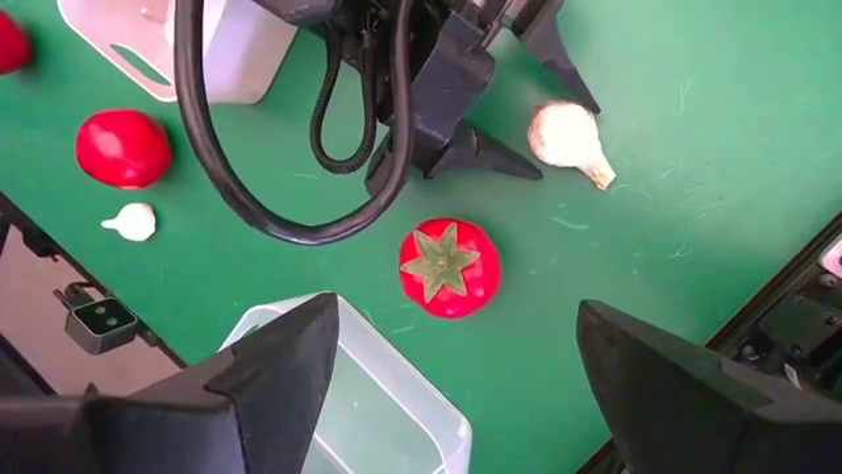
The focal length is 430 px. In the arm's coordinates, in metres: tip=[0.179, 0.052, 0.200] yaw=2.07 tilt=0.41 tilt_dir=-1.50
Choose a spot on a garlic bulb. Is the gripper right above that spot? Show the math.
Garlic bulb: pixel (566, 144)
Where the gripper would land: (546, 215)
Error right in the picture: about 0.012 m
Error up in the picture: about 0.047 m
Picture right, in the arm's axes = (cos(yaw), sin(yaw)) = (cos(2.07), sin(2.07)) = (-0.479, 0.878)
Picture up, in the arm's axes = (-sin(yaw), cos(yaw)) = (-0.878, -0.479)
Move = error right * picture right + error up * picture up = 0.012 * (-0.479, 0.878) + 0.047 * (-0.878, -0.479) = (-0.047, -0.012) m
Goal = tip + move = (0.179, 0.052) + (-0.047, -0.012) = (0.132, 0.040) m
Length of the move = sqrt((-0.047)^2 + (-0.012)^2) = 0.049 m
Lined up (within 0.02 m)? 0.049 >= 0.02, so no
